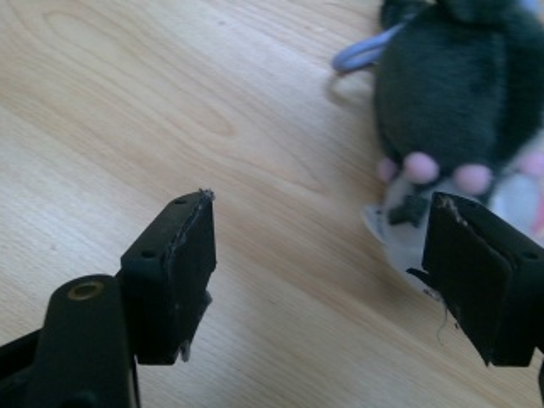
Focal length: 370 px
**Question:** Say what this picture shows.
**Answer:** The picture shows two black gripper fingers over a light wood-grain surface, with a dark plush toy that has pink and pale grey parts on the right.

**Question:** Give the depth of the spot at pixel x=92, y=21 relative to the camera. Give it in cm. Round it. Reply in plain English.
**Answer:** It's about 17 centimeters away.

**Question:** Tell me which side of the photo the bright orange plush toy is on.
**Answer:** The plush toy is on the right side, but its body is dark grey or dark green rather than bright orange.

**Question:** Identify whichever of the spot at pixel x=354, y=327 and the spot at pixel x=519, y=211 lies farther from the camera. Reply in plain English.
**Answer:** The spot at pixel x=354, y=327 is more distant.

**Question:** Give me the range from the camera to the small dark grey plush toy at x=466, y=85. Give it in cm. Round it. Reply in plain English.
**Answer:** Maybe 10 centimeters.

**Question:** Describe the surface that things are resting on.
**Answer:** It is a light-coloured surface with a wood grain pattern.

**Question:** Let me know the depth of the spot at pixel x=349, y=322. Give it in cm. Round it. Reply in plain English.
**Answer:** The camera is 15 centimeters from the spot at pixel x=349, y=322.

